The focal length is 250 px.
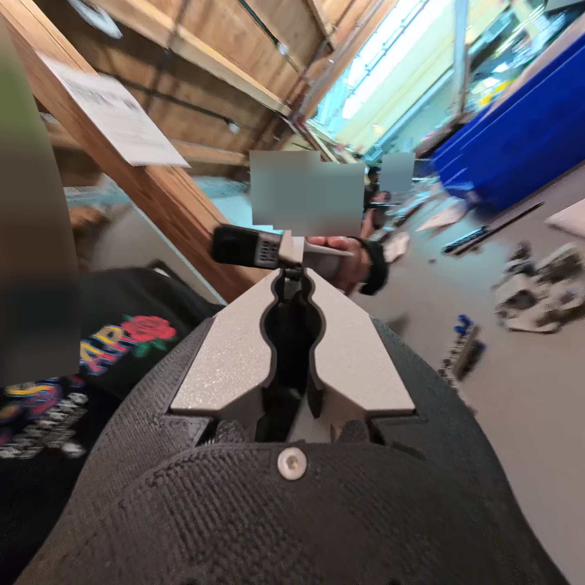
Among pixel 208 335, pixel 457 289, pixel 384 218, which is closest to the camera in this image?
pixel 208 335

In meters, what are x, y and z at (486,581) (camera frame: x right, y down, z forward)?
(0.029, 0.043, 0.037)

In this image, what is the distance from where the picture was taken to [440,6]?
13.525 ft

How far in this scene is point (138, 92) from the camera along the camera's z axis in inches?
105.75

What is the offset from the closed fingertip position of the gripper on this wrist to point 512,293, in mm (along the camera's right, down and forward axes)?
(157, 15, 23)

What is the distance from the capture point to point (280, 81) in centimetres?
423.2

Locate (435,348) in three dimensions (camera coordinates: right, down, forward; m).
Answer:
(0.121, 0.048, 0.209)

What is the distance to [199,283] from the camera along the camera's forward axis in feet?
10.287

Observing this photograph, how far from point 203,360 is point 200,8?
12.682 ft

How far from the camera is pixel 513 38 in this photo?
11.631 feet

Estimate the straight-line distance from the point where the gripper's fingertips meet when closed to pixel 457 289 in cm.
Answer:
20.1

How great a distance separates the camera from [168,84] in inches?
112.66

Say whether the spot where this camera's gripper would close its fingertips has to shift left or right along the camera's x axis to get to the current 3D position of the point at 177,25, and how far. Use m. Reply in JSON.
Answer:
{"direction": "left", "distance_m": 0.963}

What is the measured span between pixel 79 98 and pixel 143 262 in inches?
114.81

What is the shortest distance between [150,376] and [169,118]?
425.0 centimetres

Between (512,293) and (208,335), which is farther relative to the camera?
(512,293)

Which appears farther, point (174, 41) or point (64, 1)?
point (174, 41)

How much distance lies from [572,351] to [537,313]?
0.097 feet

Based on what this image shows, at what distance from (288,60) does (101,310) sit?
5209mm

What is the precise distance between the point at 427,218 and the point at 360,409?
0.675m

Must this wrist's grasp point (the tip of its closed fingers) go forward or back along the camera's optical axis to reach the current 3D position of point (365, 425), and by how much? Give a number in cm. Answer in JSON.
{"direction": "back", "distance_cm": 9.1}

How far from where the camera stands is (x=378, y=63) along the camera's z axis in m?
4.734

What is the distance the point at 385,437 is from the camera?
0.058 meters

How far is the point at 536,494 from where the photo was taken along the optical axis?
98 millimetres

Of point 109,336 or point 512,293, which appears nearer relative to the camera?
point 512,293

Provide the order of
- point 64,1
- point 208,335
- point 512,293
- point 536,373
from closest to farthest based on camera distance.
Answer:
point 208,335, point 536,373, point 512,293, point 64,1

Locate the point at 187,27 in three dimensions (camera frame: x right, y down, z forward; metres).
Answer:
(-1.083, -2.729, 2.532)
